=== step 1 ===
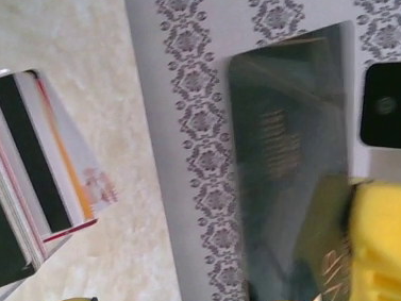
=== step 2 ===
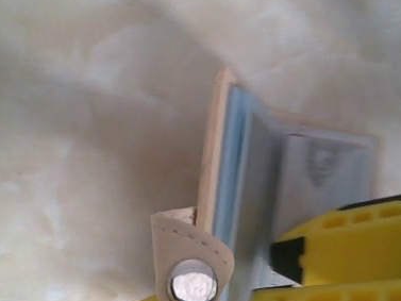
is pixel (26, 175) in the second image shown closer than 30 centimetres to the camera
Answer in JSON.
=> {"value": true}
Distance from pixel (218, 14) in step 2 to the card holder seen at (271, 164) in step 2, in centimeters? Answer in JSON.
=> {"value_cm": 6.9}
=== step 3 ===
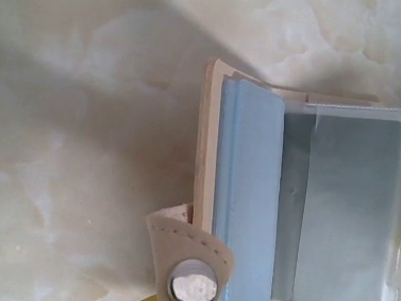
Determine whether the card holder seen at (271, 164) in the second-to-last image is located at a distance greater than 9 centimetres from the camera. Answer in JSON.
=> {"value": true}
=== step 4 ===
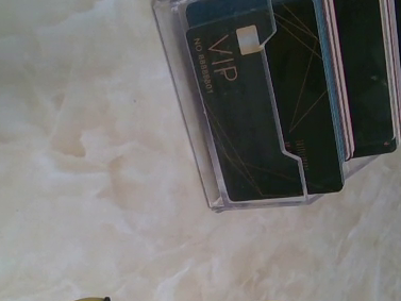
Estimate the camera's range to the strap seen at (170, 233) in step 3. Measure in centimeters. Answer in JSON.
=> {"value_cm": 7.3}
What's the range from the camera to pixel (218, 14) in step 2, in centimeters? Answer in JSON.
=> {"value_cm": 17.8}
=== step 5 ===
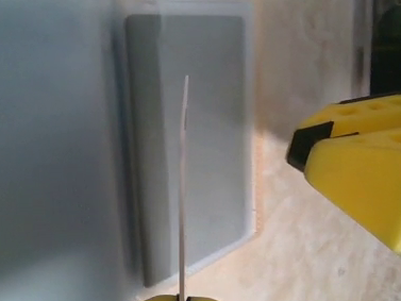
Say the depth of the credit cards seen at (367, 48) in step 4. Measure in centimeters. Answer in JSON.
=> {"value_cm": 19.1}
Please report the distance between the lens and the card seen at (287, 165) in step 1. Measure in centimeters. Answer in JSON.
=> {"value_cm": 9.4}
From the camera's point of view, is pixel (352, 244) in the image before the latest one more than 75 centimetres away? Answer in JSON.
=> {"value": false}
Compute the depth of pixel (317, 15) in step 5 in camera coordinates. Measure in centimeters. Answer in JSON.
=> {"value_cm": 22.7}
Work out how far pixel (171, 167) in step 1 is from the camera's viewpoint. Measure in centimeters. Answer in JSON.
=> {"value_cm": 63.4}
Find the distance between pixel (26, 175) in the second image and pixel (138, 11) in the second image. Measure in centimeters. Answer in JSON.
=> {"value_cm": 7.3}
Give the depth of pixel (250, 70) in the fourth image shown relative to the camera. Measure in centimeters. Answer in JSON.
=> {"value_cm": 18.1}
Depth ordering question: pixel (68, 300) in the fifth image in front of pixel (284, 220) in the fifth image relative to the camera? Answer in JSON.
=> {"value": true}
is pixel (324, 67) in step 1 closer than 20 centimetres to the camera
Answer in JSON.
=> {"value": true}
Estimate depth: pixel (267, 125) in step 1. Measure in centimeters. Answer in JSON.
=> {"value_cm": 8.5}
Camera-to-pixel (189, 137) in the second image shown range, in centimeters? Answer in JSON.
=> {"value_cm": 17.2}
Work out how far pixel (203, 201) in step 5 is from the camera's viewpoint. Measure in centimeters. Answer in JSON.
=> {"value_cm": 15.0}
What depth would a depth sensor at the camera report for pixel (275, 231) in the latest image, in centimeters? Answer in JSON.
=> {"value_cm": 22.1}
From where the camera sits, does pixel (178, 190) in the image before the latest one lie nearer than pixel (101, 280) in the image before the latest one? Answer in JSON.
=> {"value": false}
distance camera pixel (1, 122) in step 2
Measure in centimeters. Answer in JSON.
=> {"value_cm": 13.2}
